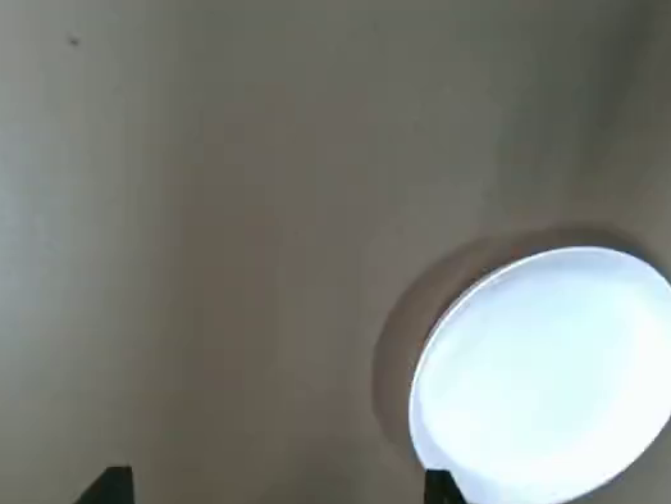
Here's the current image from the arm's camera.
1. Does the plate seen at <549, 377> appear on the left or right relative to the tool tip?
Right.
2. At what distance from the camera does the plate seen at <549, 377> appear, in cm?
Approx. 33.2 centimetres.
